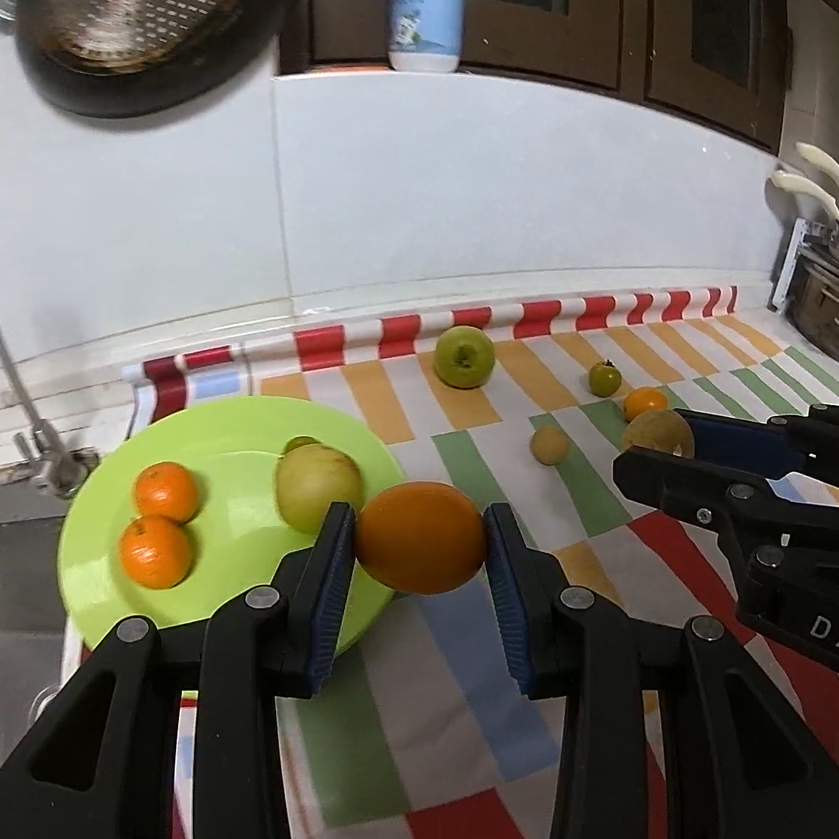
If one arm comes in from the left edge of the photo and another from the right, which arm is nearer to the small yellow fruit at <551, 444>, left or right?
right
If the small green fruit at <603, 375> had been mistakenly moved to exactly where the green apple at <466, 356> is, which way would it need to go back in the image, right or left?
right
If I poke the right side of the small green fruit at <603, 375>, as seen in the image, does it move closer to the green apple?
yes
